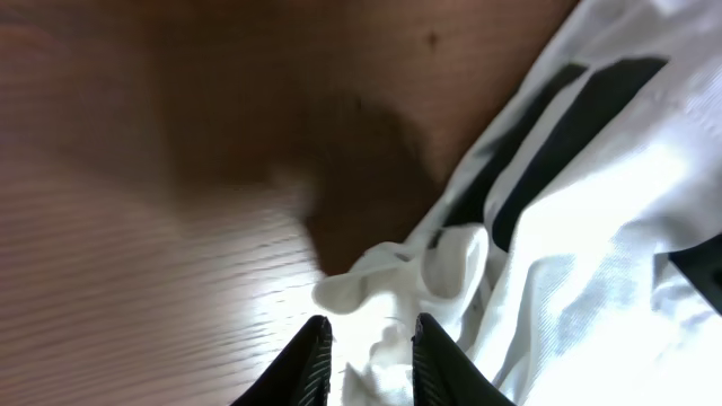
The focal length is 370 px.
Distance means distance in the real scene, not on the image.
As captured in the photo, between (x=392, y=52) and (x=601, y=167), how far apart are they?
82 mm

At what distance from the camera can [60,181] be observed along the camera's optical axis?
0.120m

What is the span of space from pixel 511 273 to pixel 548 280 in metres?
0.014

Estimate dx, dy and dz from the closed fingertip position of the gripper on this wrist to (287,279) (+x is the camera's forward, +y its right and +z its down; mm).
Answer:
(50, -29, -4)

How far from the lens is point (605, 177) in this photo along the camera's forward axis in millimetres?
107

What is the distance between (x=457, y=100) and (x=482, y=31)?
0.029 metres

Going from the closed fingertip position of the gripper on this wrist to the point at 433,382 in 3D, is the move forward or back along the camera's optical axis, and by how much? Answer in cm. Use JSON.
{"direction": "back", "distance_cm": 2.2}

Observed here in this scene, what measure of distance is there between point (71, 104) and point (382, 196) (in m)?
0.111

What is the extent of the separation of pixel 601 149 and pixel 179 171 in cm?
13.7

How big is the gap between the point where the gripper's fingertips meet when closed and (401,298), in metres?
0.027

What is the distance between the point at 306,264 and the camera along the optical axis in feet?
0.479

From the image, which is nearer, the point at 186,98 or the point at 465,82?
the point at 186,98

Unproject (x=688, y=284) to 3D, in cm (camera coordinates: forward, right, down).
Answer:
(13.8, 12.4, 3.1)

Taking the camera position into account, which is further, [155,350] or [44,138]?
[155,350]

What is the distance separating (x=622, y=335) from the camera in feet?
0.410

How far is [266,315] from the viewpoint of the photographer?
14.6 cm

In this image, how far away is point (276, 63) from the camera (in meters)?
0.129

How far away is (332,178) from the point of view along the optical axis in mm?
142

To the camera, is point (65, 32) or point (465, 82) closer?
point (65, 32)

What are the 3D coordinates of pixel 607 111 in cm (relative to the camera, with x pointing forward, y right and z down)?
(12.1, 8.1, -3.1)

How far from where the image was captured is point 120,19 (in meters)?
0.116

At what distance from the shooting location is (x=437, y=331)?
8.3cm

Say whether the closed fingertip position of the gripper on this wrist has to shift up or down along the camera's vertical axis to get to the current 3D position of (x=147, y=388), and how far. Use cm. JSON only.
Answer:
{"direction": "down", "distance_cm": 3.8}

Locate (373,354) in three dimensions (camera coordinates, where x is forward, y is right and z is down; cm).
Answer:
(12.4, 0.3, 5.2)

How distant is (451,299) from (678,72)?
93 millimetres
